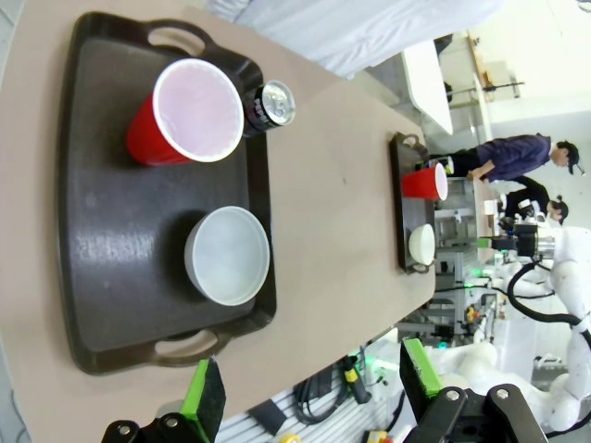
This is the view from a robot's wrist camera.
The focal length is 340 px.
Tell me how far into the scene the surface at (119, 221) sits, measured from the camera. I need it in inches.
13.1in
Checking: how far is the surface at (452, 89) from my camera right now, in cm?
441.5cm
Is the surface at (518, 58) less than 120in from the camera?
Nope
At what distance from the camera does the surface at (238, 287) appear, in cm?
41.7cm
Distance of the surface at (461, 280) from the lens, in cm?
263.5cm
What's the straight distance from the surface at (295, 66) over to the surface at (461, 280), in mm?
2617mm
